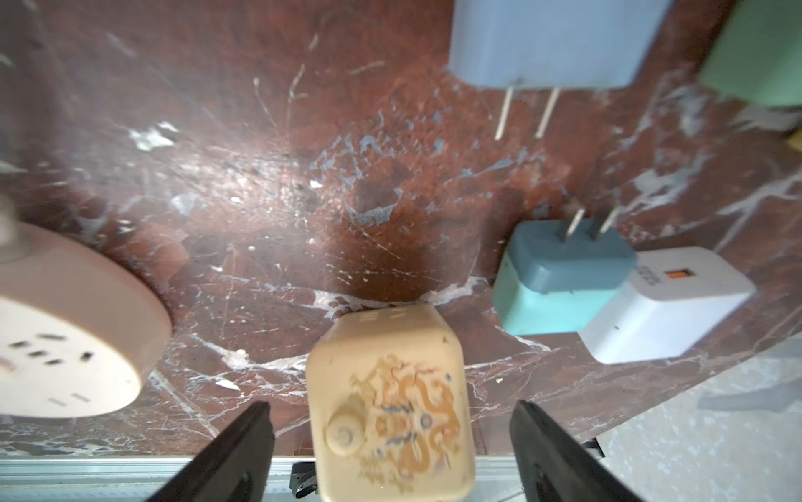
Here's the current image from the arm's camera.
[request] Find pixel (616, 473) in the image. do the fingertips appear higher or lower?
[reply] Higher
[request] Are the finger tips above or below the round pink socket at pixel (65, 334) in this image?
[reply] Below
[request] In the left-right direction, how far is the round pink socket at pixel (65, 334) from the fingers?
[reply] Left 12.0 centimeters
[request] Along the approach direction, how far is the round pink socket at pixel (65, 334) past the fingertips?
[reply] 1.6 centimeters
